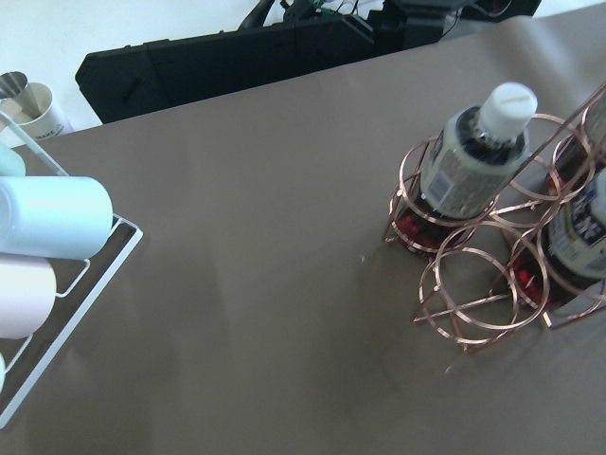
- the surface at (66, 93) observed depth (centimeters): 71
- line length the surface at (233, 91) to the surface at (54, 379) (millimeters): 419
